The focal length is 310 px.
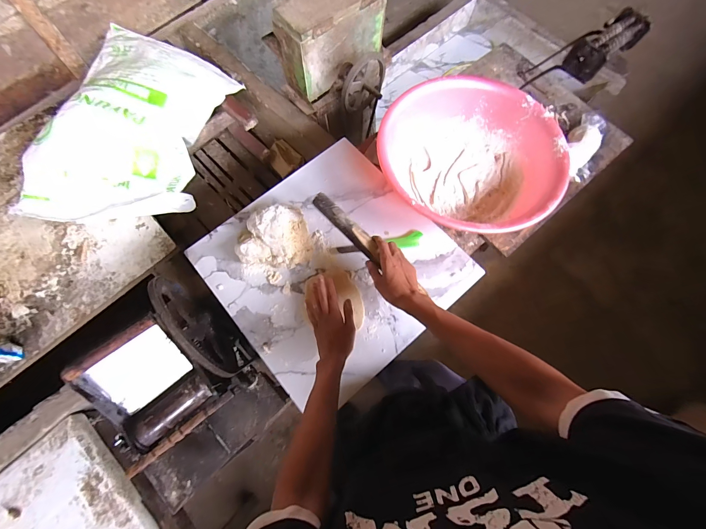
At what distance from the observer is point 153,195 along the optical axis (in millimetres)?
926

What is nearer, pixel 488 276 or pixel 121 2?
pixel 121 2

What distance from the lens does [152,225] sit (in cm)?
96.1

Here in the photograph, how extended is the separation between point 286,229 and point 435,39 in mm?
1989

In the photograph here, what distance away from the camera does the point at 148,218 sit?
0.967 metres

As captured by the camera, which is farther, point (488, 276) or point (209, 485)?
point (488, 276)

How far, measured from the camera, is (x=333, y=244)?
725 mm

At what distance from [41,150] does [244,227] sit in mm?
631

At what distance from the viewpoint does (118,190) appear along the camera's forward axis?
92.5 centimetres

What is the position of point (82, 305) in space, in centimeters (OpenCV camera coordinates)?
(-77.8, 11.7, 88.5)

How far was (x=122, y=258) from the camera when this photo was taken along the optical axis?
928 mm

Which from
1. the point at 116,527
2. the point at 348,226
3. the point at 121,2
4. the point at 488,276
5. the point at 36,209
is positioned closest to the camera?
the point at 348,226

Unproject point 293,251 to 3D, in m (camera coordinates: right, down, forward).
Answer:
(-0.134, -0.030, 0.687)

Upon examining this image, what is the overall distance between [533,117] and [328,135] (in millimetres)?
678

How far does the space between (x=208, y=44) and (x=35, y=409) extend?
1.344m

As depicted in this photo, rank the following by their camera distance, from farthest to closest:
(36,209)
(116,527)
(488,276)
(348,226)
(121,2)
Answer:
1. (488,276)
2. (121,2)
3. (36,209)
4. (116,527)
5. (348,226)

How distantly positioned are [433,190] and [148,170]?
0.862 meters

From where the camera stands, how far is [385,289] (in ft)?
1.857

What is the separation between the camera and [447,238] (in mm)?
731

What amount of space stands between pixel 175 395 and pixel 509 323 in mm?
1779

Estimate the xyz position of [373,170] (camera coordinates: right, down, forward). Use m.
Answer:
(0.053, -0.241, 0.786)

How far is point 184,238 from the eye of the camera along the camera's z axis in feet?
3.567

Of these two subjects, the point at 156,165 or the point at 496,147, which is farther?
the point at 156,165
